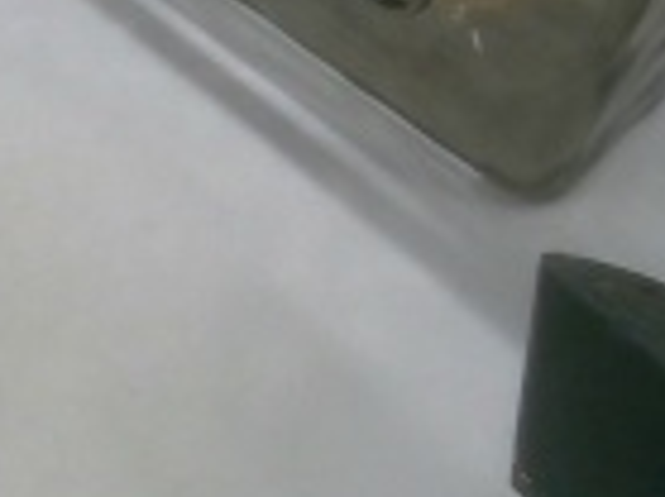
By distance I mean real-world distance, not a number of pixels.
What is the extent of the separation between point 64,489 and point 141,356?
29 millimetres

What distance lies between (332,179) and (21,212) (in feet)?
0.213

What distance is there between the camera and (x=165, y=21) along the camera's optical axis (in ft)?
0.778

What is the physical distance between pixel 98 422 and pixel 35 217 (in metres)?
0.048

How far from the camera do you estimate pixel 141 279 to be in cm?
20.3

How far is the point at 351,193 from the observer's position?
0.708 ft

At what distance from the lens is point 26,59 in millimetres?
230

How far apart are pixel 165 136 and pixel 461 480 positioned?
0.093m

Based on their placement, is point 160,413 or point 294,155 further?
point 294,155

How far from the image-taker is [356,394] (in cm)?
19.4

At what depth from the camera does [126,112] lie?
22.4 centimetres

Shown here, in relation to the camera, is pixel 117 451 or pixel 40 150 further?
pixel 40 150

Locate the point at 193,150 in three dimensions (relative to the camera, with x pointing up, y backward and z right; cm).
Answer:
(2.1, -22.0, -3.0)

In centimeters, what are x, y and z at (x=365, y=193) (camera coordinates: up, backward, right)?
(1.1, -21.6, 0.6)

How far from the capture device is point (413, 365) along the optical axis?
19.8 centimetres

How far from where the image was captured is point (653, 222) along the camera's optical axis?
0.215 m

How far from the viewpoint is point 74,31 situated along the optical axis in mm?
235

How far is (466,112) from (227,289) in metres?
0.057

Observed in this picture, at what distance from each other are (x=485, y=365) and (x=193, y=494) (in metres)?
0.058

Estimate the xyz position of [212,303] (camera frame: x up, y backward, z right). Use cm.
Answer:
(-1.1, -20.2, -2.4)
